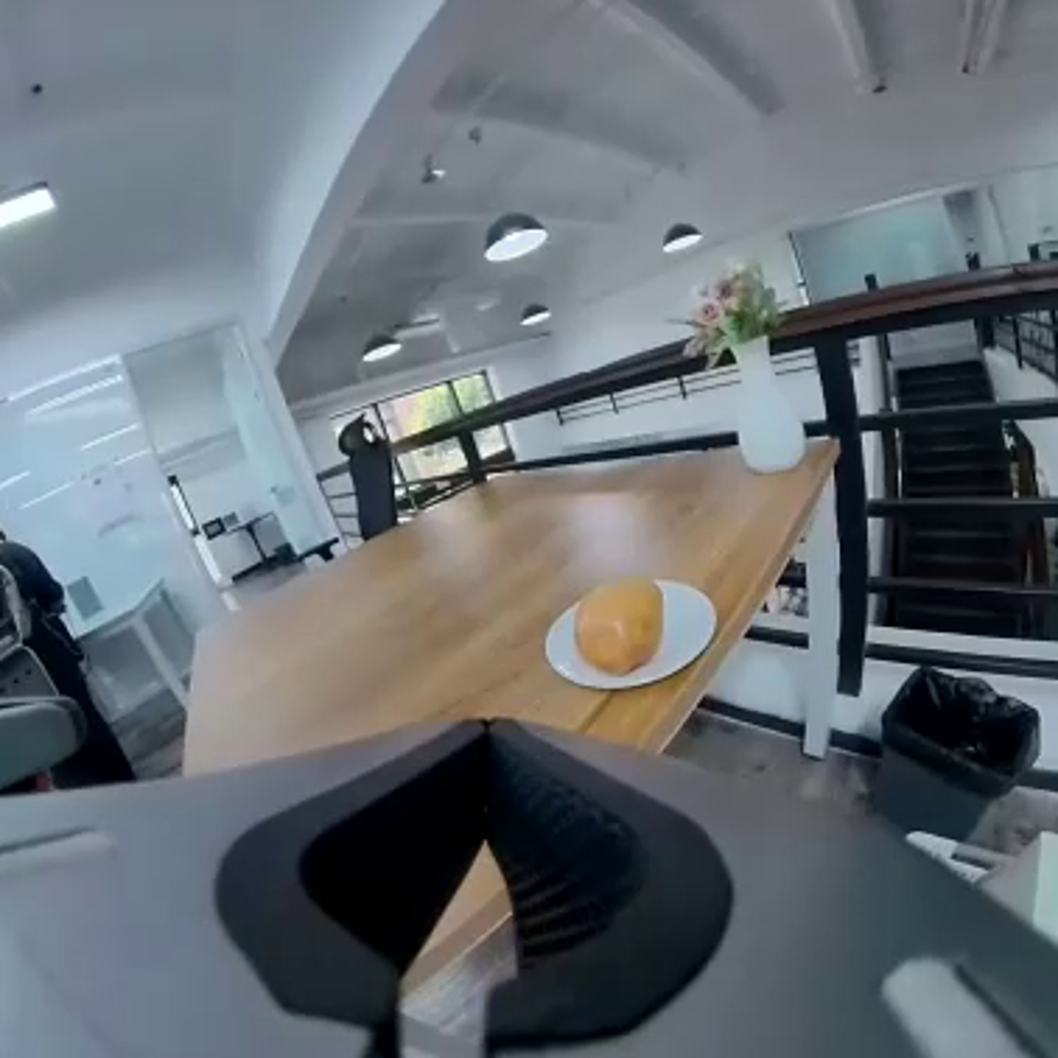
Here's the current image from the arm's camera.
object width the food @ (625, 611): 0.069 m
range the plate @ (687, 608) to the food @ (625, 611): 0.088 m
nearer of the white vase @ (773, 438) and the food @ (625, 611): the food
